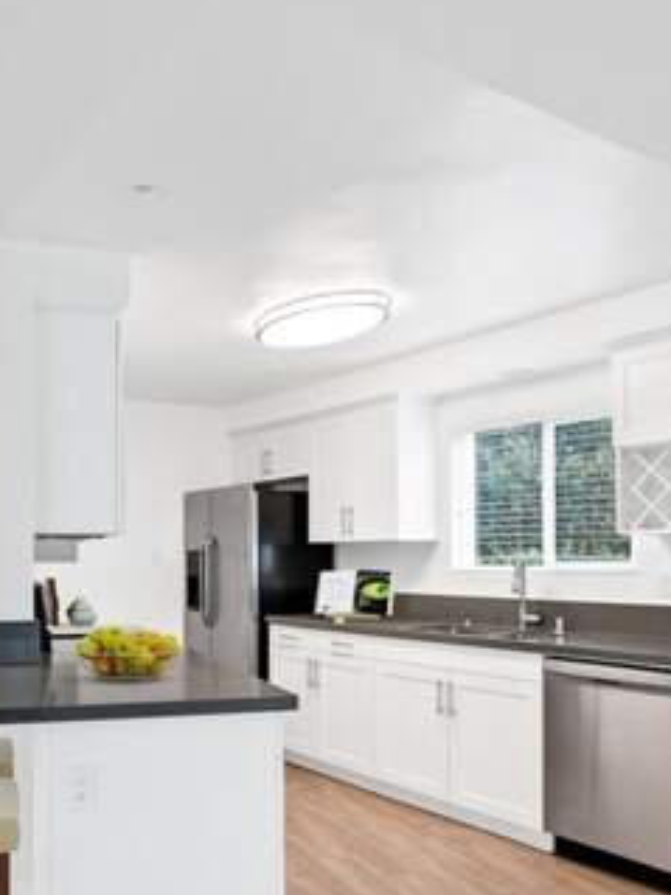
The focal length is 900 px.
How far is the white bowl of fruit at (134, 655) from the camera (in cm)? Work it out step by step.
Opposite edges: (76, 650), (178, 655)
Physical size ≈ 32.5 cm
Apparent size = √((178 − 76)² + (655 − 650)²) = 102 px
Depth = focal length × physical size / apparent size = 900 × 32.5 / 102 = 286.8 cm
